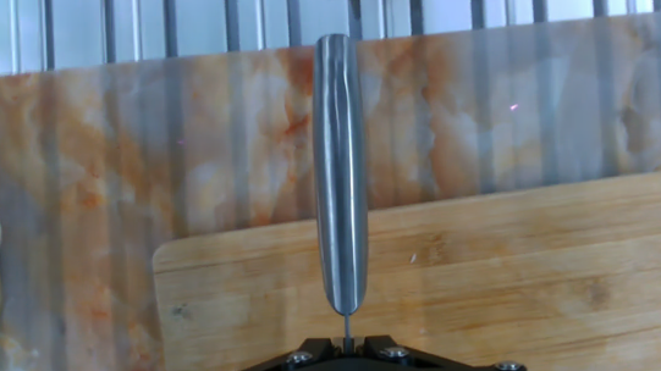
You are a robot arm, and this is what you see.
Where along the depth axis is pixel <11, 65>, counting from the camera in mm? 368
i need the depth for the board at <544, 277>
[mm] 333
Now find how far the board at <544, 277> is from pixel <284, 331>. [mm] 163
I'd like the distance from the camera to pixel <222, 315>. [mm] 338
Estimate, in the real 3D scene, the distance from pixel <222, 315> to pixel <408, 277>. [mm] 116
Pixel <91, 198> — depth in mm? 361
For this image, determine the depth of pixel <408, 277>. [mm] 336
